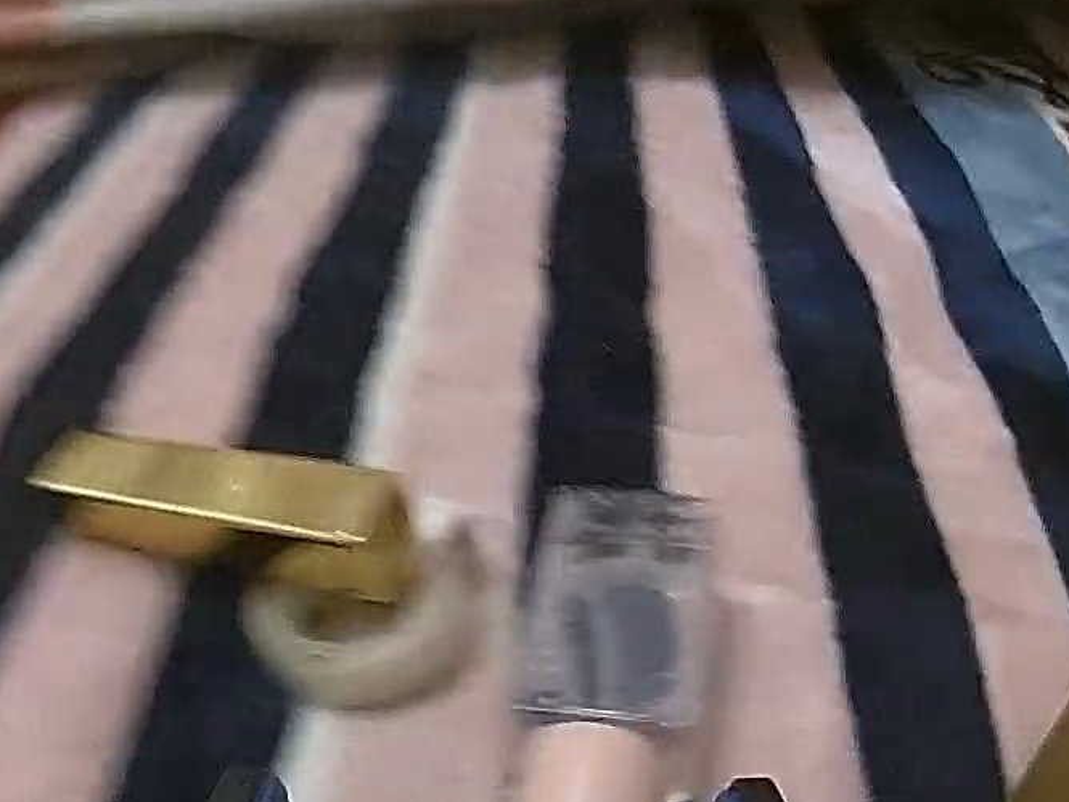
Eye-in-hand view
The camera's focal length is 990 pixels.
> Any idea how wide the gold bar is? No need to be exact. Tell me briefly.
2cm
